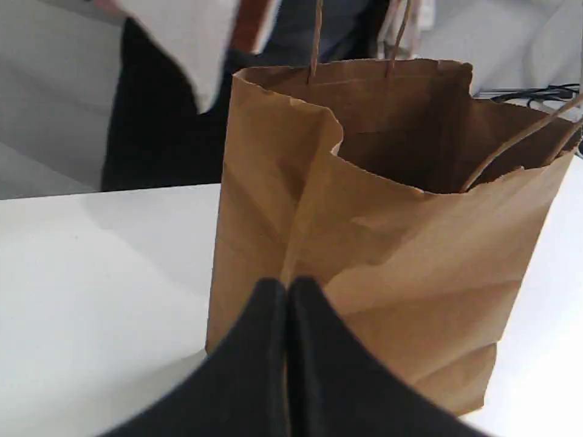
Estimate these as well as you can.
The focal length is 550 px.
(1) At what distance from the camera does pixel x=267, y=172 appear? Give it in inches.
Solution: 14.7 in
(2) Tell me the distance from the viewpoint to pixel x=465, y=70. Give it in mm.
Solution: 426 mm
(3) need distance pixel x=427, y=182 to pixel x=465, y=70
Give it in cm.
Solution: 9.5 cm
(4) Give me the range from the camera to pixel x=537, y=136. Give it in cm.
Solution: 36.1 cm
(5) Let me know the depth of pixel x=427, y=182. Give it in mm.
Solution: 461 mm
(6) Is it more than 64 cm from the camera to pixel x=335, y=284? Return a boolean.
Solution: false
